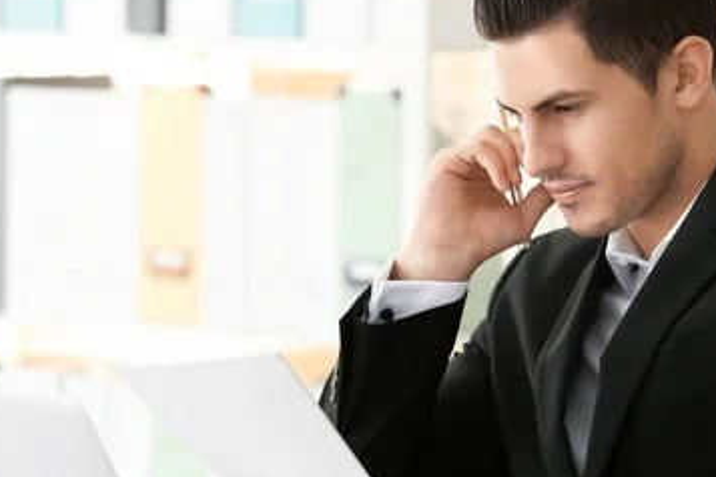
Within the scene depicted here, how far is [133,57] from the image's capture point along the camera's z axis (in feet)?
15.9

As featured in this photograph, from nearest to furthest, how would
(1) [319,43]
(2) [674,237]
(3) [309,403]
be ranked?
(3) [309,403] < (2) [674,237] < (1) [319,43]

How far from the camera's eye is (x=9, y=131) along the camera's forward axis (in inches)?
193

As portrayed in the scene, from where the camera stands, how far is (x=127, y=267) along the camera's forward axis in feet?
16.0

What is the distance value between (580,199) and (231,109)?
6.58ft

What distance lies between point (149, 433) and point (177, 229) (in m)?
0.32

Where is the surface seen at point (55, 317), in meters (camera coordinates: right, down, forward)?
(-0.46, 0.12, 4.93)

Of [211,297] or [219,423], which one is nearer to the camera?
[219,423]

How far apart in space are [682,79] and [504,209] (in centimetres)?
39

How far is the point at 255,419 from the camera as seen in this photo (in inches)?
96.5

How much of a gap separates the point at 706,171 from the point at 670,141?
0.06m

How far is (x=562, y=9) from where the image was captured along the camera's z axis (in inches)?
112

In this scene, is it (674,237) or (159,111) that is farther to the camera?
(159,111)

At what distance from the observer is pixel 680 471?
2.72 metres

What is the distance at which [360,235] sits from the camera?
15.7ft

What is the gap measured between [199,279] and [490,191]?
1615 millimetres

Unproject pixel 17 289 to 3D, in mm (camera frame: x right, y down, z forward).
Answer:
(-513, 77, 4928)

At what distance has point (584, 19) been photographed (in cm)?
283

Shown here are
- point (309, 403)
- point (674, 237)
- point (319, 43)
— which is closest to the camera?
point (309, 403)

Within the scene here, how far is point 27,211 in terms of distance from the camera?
4903 mm

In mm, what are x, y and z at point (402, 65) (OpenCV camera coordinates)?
(65, -254, 4783)

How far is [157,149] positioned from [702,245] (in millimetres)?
2151

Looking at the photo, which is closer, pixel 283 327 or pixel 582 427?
pixel 582 427
